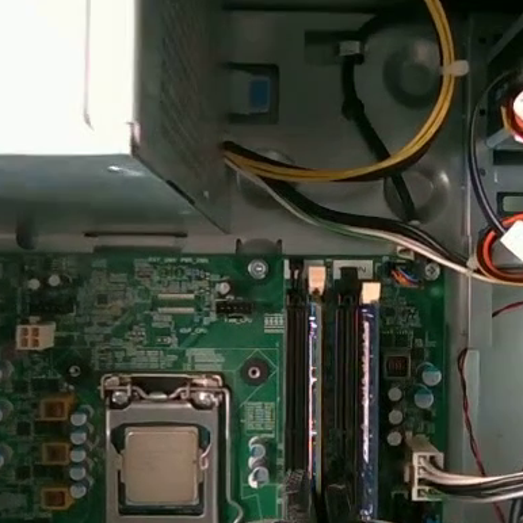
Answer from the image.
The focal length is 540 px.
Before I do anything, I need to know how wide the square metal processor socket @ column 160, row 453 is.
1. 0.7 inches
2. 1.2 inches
2
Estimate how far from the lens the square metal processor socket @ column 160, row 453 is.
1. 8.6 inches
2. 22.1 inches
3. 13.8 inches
1
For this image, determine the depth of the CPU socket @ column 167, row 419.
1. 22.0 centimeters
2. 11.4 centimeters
1
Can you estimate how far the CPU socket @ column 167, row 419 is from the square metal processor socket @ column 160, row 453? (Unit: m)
0.014 meters.
